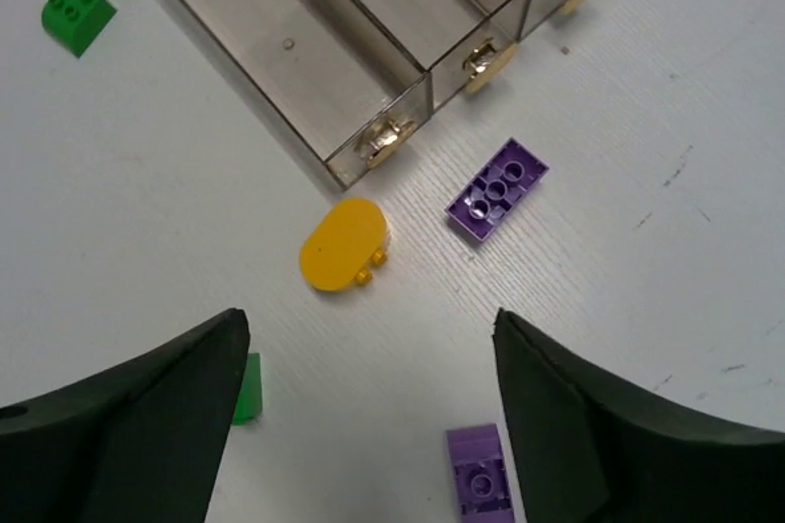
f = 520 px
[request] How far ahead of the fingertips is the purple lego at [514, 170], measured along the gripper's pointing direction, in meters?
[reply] Approx. 0.18m.
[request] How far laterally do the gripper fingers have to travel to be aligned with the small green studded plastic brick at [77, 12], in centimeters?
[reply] 22cm to the left to line up with the small green studded plastic brick at [77, 12].
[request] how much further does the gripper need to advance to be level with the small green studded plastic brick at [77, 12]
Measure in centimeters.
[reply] 29cm.
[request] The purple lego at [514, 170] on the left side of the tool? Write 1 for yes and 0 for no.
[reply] 0
